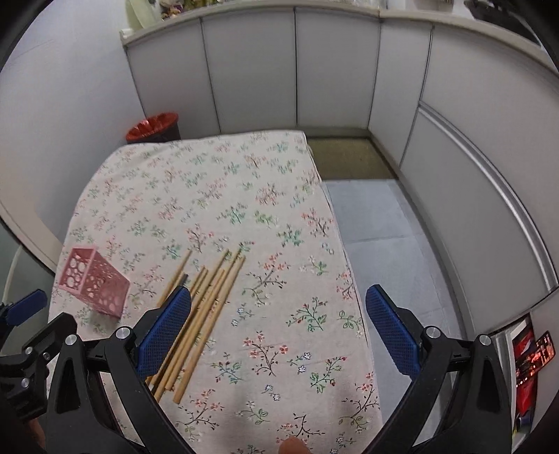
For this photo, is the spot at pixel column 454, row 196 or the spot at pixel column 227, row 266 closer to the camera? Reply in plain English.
The spot at pixel column 227, row 266, I think.

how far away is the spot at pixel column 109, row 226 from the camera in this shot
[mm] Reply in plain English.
Roughly 372 millimeters from the viewpoint.

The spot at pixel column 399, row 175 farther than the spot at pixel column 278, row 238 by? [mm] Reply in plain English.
506 millimeters farther.

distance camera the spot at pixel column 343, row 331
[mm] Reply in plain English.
Around 240 millimeters.

